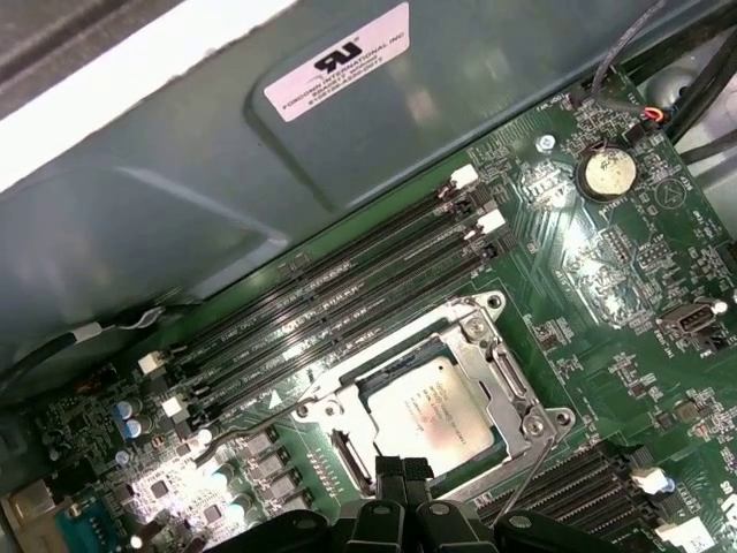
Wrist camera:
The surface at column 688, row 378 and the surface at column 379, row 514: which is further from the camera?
The surface at column 688, row 378.
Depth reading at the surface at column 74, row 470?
Around 19.6cm.
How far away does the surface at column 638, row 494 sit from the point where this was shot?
Around 17.6cm.
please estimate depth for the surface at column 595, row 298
Around 18.8cm.
